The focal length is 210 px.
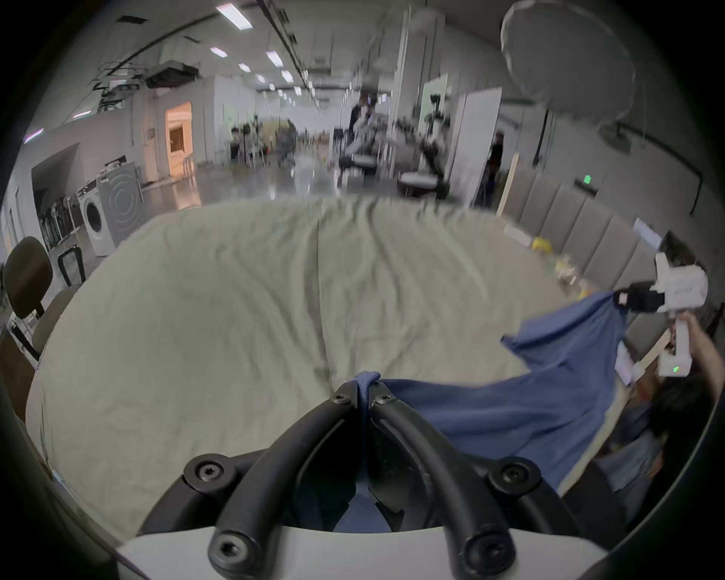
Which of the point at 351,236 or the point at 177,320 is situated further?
the point at 351,236

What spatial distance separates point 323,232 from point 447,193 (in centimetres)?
262.8

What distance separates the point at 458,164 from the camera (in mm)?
2750

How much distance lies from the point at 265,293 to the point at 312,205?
0.502 meters

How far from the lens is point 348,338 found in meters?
0.327

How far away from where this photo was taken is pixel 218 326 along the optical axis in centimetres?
30.6

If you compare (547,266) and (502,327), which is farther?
(547,266)

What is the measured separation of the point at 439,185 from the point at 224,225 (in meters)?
2.666

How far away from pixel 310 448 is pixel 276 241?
0.546 m

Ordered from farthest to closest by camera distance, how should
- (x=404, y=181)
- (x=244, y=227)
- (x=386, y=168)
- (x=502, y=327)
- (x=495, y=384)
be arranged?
(x=386, y=168) → (x=404, y=181) → (x=244, y=227) → (x=502, y=327) → (x=495, y=384)

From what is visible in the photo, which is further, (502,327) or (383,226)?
(383,226)

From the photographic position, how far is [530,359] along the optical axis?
31.7cm

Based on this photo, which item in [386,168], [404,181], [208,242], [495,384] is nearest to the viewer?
[495,384]

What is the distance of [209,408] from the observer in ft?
0.679

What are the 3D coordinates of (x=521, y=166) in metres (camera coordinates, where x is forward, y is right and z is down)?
(0.855, 0.888, -0.696)

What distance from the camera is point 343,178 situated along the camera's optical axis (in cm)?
300.2

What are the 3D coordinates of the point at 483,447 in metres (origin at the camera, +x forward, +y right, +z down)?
(0.189, 0.147, 0.191)

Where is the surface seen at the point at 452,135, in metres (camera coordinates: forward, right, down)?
(2.780, 1.509, -2.596)

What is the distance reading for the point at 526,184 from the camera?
33.56 inches

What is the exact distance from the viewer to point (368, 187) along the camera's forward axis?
9.771ft

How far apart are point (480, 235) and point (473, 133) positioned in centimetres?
271.3

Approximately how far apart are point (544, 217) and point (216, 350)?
4.359 feet

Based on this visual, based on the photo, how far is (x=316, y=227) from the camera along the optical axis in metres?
0.614
